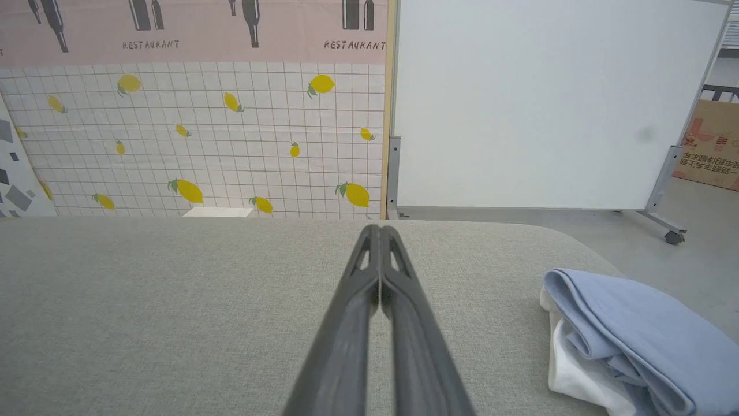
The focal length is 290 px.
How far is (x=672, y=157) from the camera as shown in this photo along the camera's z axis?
3.628 feet

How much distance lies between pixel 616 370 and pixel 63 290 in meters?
0.547

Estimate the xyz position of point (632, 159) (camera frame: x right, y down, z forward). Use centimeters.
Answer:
(108.0, -19.9, 113.3)

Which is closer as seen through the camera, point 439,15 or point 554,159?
point 439,15

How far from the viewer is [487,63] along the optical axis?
985mm

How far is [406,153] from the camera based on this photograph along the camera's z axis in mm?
1123

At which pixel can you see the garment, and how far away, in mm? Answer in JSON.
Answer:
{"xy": [635, 335], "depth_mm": 213}

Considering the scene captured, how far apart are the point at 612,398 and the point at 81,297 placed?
50.3cm

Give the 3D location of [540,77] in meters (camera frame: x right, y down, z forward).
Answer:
(0.612, -0.468, 1.004)

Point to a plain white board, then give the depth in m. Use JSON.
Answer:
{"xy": [549, 103], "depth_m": 1.043}

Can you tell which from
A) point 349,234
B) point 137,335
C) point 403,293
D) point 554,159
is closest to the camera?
point 403,293

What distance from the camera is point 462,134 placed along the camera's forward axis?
1092 mm

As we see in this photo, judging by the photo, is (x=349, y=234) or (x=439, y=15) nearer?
(x=349, y=234)

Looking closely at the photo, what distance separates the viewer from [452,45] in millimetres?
961

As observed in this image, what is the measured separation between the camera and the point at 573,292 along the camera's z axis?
0.820ft

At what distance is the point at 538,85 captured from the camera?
1.016m

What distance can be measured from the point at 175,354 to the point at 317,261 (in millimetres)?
169

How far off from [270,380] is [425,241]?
26.9 centimetres

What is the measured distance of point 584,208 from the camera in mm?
1230
